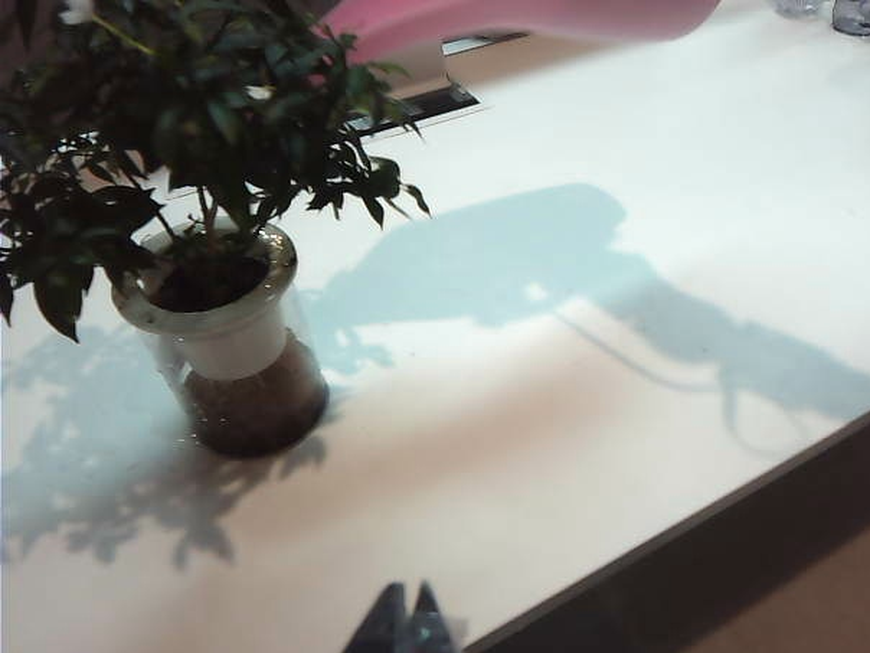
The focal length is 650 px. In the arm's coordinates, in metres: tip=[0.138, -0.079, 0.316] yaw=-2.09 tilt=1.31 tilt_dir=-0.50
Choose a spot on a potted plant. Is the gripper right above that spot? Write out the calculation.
Potted plant: at (228, 101)
Where the gripper would land: below the picture
Offset right in the picture ≈ -0.119 m
Offset up in the picture ≈ 0.274 m
Picture right, in the arm's axes = (cos(yaw), sin(yaw)) = (cos(-2.09), sin(-2.09)) = (-0.496, -0.868)
Picture up, in the arm's axes = (-sin(yaw), cos(yaw)) = (0.868, -0.496)
Move = offset right * picture right + offset up * picture up = -0.119 * (-0.496, -0.868) + 0.274 * (0.868, -0.496) = (0.297, -0.033) m
New position = tip + move = (0.138, -0.079) + (0.297, -0.033) = (0.435, -0.112) m
Length of the move = sqrt(0.297^2 + (-0.033)^2) = 0.299 m
Lined up (within 0.02 m)? 0.299 >= 0.02, so no
